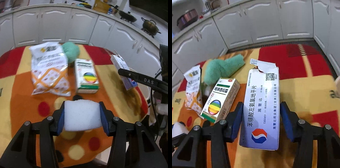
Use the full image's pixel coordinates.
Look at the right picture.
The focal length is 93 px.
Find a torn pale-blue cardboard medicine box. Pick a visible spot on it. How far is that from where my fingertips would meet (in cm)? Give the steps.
Where the fingertips would meet: at (261, 106), depth ≈ 12.9 cm
Torn pale-blue cardboard medicine box: at (263, 103), depth ≈ 10.9 cm
Forward = object depth - fingertip depth = 10.9 - 12.9 = -2.0 cm
Right of the fingertips ≈ 0.2 cm
Down from the fingertips ≈ -1.0 cm
Total distance = sqrt(forward^2 + right^2 + down^2) = sqrt((-2.0)^2 + 0.2^2 + (-1.0)^2) = 2.2 cm
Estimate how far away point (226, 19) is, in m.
1.028
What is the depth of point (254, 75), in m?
0.132
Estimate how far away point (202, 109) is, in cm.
18.0
